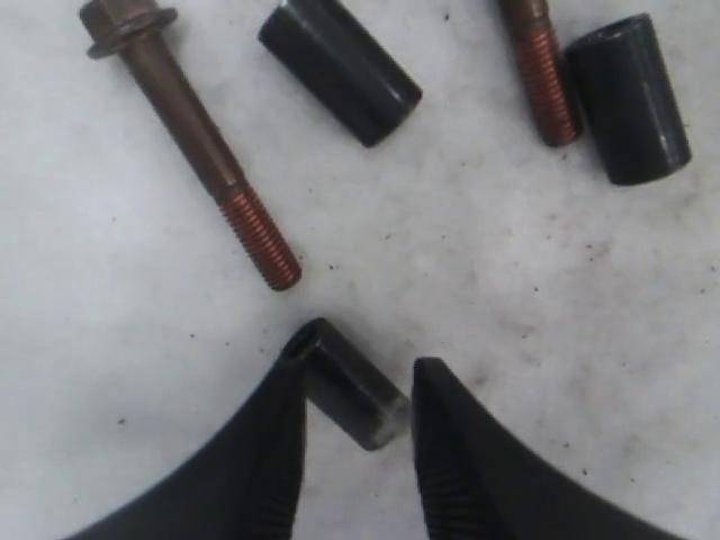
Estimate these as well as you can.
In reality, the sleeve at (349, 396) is 0.7 inches wide.
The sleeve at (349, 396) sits 5.4 inches from the camera.
